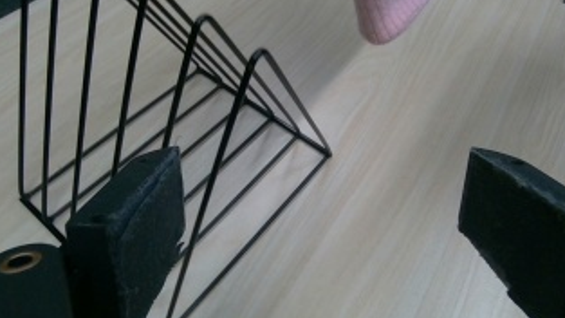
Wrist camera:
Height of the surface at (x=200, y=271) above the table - 0 millimeters.
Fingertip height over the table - 189 millimeters.
